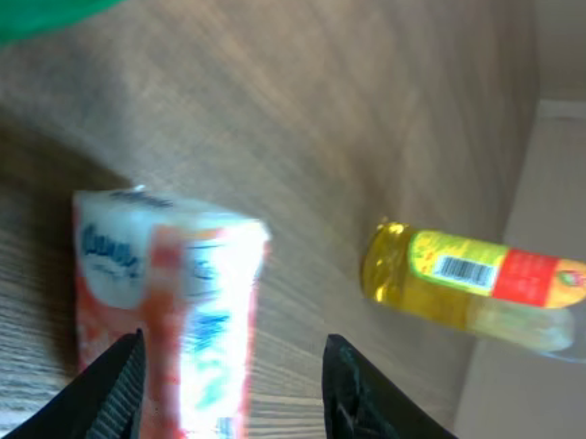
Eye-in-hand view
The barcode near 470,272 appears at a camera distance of 24.8cm.
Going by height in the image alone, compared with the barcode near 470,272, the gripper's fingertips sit lower.
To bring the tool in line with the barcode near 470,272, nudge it right.
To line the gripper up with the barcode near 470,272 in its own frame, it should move 13.4cm to the right and 7.2cm down.
